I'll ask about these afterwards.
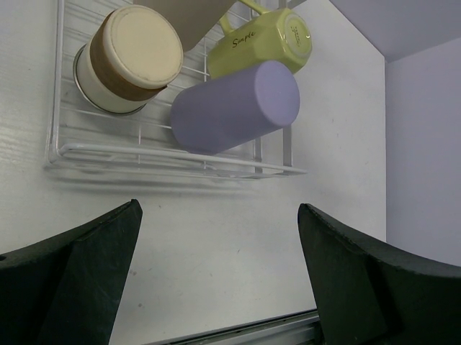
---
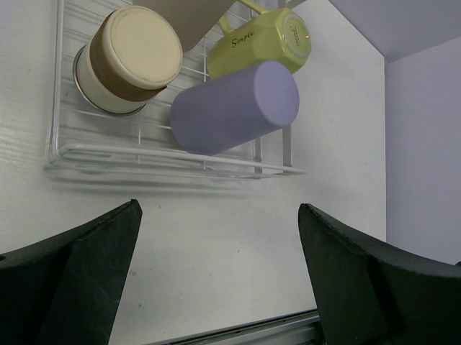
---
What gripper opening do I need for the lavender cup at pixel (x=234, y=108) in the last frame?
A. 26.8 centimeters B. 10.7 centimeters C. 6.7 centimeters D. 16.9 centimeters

C. 6.7 centimeters

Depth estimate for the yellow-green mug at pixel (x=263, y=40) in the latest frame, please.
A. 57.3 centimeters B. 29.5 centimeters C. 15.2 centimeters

B. 29.5 centimeters

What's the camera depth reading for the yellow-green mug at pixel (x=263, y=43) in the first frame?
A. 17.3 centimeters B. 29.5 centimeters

B. 29.5 centimeters

